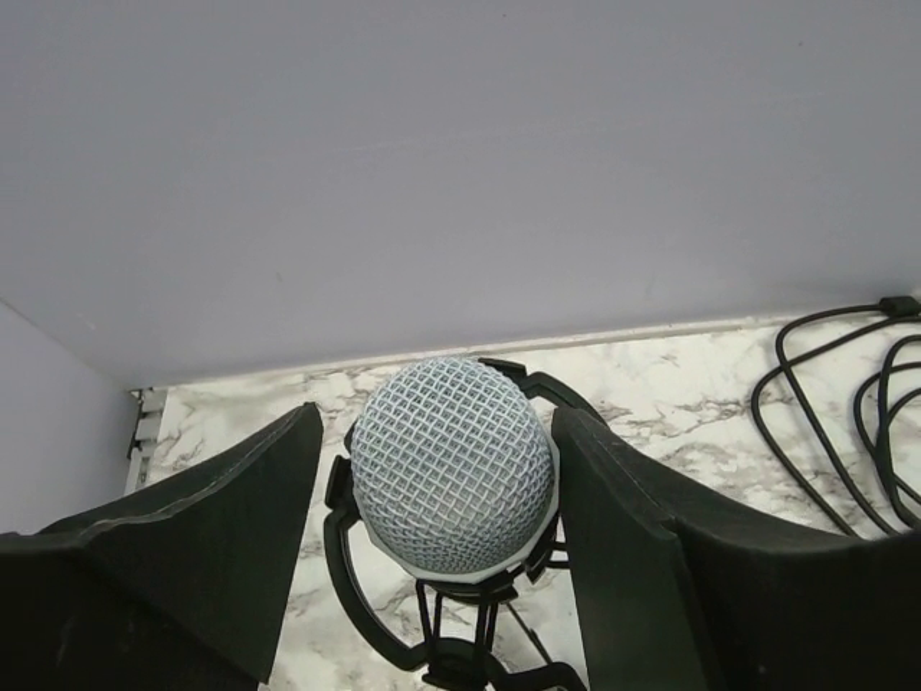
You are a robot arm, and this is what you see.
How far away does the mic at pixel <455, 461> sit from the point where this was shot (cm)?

11.4 cm.

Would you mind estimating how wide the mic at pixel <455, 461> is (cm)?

4.5 cm.

